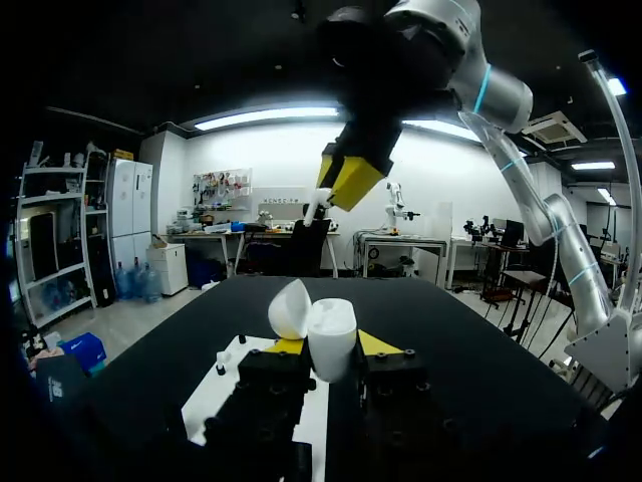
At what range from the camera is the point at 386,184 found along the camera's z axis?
2946 millimetres

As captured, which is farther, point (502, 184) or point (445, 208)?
point (502, 184)

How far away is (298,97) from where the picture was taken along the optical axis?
2.424m

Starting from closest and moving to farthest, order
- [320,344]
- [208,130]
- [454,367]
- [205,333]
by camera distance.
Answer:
[320,344] < [454,367] < [205,333] < [208,130]

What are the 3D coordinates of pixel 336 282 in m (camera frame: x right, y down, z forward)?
(0.002, 0.091, 0.645)

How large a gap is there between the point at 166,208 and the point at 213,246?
44.59 inches

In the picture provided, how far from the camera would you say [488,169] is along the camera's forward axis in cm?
289.2

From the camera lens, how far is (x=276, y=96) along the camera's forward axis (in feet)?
7.779

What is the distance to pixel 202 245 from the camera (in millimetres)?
2860

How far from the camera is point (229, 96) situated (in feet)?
7.423

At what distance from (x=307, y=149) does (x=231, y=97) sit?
1.536 metres

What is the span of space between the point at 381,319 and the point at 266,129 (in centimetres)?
344.6

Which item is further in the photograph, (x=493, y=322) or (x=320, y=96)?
(x=320, y=96)

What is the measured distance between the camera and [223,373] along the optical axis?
0.691 feet

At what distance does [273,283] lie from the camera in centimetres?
61.3

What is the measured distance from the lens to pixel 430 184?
2.948 metres

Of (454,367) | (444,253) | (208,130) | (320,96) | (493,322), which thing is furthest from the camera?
(208,130)

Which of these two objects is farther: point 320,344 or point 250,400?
point 320,344

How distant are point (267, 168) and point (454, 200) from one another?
9.858ft

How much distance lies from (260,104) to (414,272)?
3507 mm

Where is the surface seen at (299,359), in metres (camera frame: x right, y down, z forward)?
(-0.018, 0.052, 0.092)

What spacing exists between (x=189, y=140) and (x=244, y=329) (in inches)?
165.72

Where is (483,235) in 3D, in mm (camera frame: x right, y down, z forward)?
(2071, -246, 2456)
